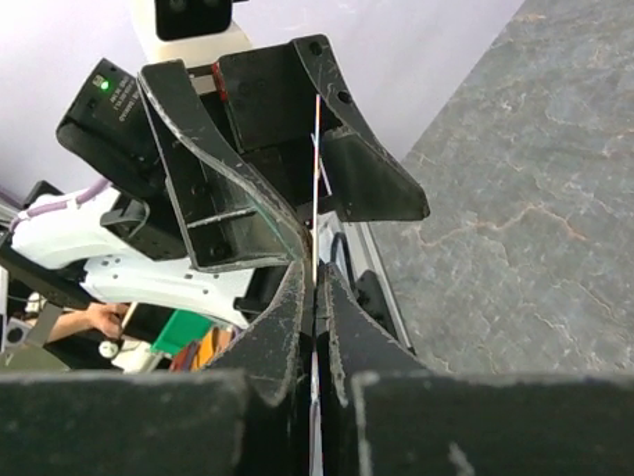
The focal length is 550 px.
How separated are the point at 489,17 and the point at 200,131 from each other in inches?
23.82

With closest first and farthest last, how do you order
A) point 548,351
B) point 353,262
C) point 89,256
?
1. point 548,351
2. point 89,256
3. point 353,262

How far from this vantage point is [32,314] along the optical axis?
31.89 inches

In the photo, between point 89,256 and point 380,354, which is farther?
point 89,256

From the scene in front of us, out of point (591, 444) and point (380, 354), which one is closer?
point (591, 444)

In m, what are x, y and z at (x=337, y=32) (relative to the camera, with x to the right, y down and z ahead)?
(0.028, -0.273, 0.709)

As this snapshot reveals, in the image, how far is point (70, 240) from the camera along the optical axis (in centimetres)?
49.6

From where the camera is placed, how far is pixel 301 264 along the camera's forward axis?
5.67 inches

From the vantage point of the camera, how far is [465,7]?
702 millimetres

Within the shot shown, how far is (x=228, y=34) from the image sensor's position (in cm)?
28.8

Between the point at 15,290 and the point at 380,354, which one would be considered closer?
the point at 380,354

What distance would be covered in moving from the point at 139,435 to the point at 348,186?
243 millimetres

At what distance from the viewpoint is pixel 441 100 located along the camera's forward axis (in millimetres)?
768

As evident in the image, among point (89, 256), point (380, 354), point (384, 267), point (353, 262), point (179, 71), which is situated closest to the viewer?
point (380, 354)

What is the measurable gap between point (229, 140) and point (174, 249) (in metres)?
0.158

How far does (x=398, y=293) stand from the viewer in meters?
0.590

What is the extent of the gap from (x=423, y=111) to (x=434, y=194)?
204mm

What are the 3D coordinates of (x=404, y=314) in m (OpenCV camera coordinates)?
(0.090, 0.078, 0.562)

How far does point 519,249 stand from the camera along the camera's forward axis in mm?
459

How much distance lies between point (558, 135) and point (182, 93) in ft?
1.198

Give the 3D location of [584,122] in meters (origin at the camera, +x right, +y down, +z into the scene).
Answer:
(0.230, -0.099, 0.457)

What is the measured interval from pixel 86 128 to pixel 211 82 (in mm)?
92

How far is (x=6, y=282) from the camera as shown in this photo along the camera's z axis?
699mm
